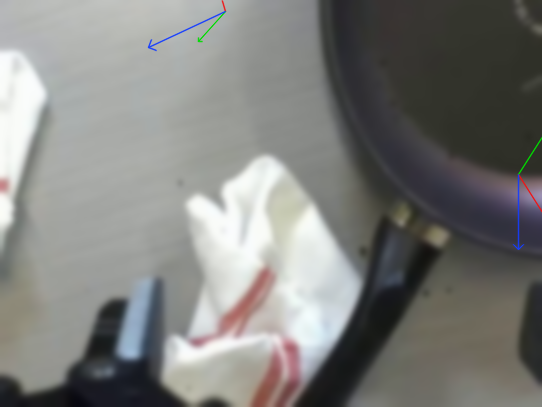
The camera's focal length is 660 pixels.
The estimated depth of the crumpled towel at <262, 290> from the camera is 0.417 metres.
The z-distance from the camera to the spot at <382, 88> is 0.426 metres.
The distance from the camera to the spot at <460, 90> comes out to 0.431 metres.
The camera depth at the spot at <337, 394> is 0.399 metres.
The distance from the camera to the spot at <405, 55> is 0.423 metres.
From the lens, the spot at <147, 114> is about 0.423 metres away.
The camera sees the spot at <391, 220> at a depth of 0.405 metres.
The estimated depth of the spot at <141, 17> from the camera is 0.410 metres.
